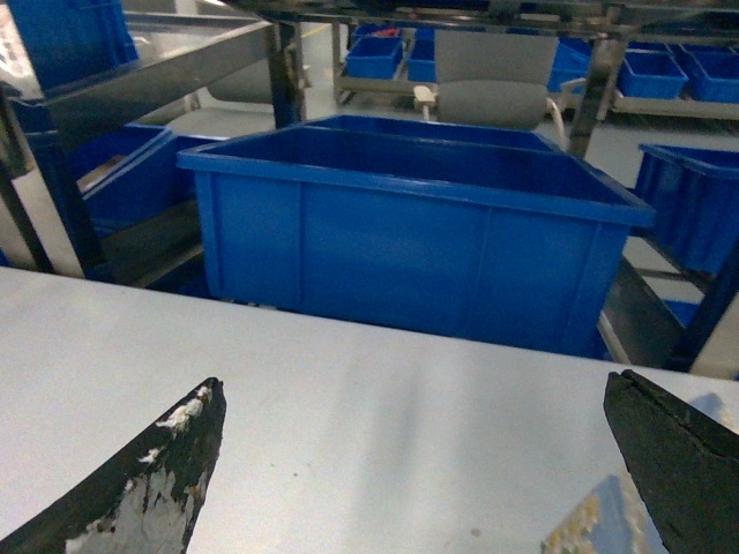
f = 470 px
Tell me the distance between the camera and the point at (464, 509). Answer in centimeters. 29.9
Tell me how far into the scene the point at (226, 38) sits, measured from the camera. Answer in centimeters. 80.8
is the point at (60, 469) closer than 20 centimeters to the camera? No.
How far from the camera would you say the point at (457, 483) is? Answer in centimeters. 31.5
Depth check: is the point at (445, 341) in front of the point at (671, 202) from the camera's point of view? Yes.
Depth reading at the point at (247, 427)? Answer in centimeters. 34.7
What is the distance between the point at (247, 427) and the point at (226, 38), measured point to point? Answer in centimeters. 73.0
